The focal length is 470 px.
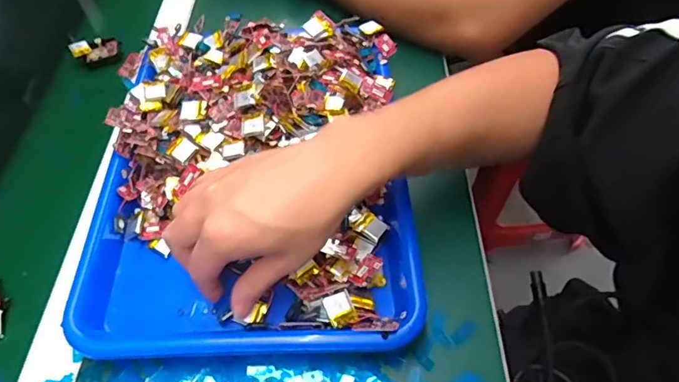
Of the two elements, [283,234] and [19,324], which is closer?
[283,234]

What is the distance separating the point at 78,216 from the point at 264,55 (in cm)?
21.8

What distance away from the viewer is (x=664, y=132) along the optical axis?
26.8 cm

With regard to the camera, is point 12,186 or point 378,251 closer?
point 378,251

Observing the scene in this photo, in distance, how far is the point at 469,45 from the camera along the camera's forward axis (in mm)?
494

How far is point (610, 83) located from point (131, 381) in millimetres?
370

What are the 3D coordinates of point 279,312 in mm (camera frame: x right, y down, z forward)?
(-44, 88, 341)

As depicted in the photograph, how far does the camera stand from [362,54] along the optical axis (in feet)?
1.473

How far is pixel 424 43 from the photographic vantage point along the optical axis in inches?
20.32

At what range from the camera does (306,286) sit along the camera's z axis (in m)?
0.347

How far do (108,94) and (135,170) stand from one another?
140 millimetres

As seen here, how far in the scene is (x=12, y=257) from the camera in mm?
382

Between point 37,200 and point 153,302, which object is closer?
point 153,302

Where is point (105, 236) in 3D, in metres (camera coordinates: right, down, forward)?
(-0.187, 0.036, 0.365)

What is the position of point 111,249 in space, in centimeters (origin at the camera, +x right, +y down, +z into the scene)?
(-18.1, 4.6, 36.4)

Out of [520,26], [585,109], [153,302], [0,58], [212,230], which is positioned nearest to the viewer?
[212,230]

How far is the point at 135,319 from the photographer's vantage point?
33.7cm

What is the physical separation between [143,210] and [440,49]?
34.7 centimetres

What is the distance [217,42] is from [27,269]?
0.273 metres

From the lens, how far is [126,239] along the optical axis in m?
0.374

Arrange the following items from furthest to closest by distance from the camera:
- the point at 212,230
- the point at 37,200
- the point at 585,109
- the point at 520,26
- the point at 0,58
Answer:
the point at 0,58, the point at 520,26, the point at 37,200, the point at 585,109, the point at 212,230

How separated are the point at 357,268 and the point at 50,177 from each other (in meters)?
0.315

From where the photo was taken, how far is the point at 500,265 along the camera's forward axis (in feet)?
3.738
